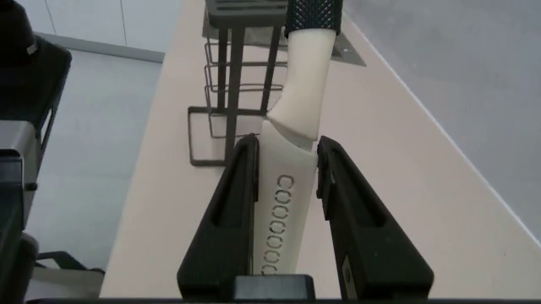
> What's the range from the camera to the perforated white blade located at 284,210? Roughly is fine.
12 cm
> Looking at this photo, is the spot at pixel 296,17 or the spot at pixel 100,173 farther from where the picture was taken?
the spot at pixel 100,173
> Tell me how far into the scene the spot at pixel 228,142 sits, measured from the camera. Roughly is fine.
35 cm
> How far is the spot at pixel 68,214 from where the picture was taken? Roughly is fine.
102 cm
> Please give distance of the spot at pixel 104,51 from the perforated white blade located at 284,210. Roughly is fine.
199 cm
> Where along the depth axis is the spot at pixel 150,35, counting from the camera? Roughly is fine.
164 cm
